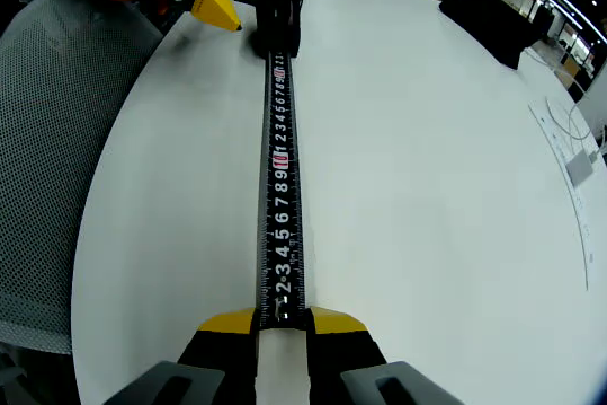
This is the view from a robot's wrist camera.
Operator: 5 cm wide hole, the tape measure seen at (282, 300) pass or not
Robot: Yep.
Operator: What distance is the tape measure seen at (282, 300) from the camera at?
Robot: Roughly 11.7 cm.
